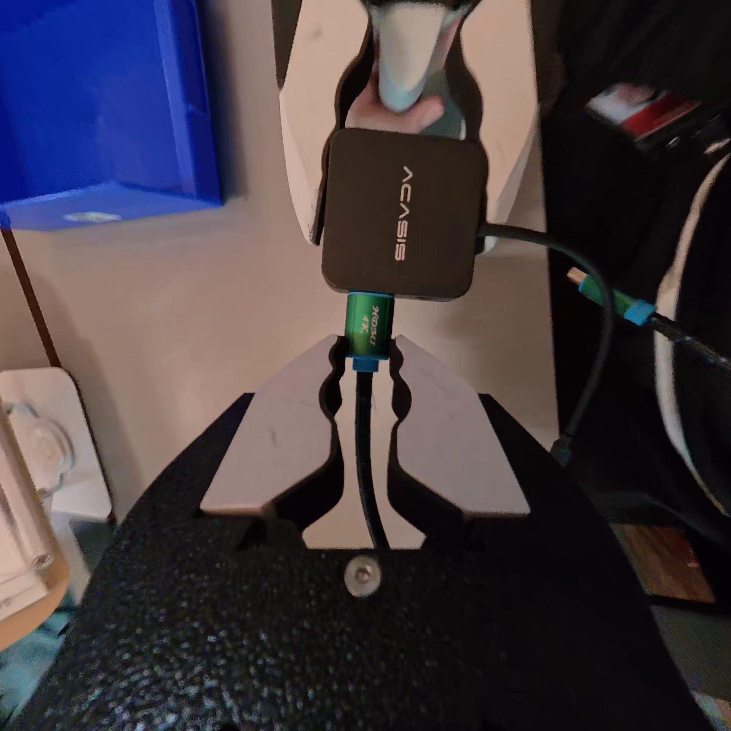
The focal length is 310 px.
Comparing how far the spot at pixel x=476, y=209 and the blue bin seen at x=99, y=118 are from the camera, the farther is the blue bin seen at x=99, y=118.
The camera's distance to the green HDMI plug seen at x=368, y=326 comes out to 12 centimetres.
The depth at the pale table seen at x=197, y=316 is 33 centimetres.
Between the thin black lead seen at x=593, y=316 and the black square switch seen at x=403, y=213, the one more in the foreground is the black square switch.
